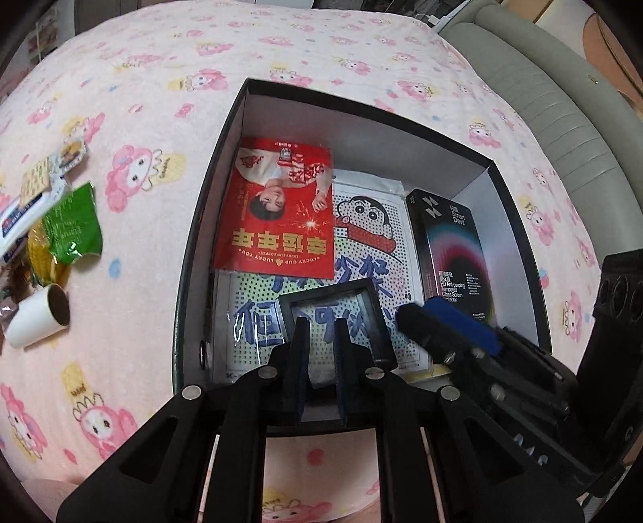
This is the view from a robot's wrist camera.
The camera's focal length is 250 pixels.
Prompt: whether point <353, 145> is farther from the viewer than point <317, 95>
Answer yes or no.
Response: Yes

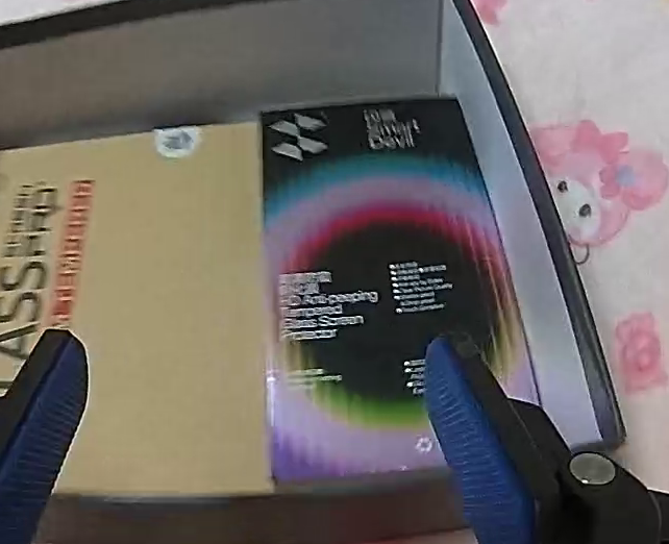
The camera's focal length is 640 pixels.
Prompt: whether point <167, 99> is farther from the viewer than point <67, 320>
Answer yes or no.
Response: Yes

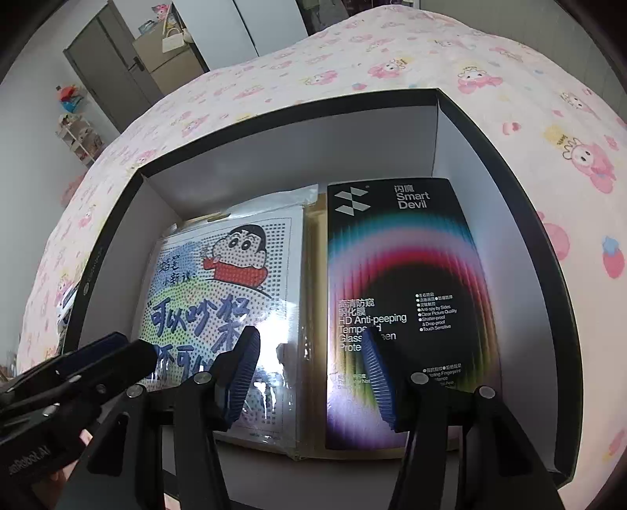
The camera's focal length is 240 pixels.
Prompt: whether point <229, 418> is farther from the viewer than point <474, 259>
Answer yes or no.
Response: No

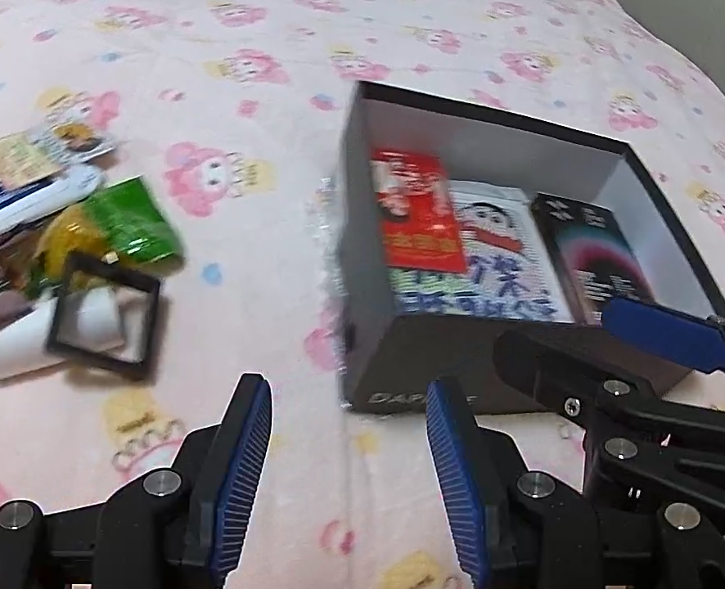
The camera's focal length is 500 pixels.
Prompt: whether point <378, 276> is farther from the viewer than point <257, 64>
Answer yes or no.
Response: No

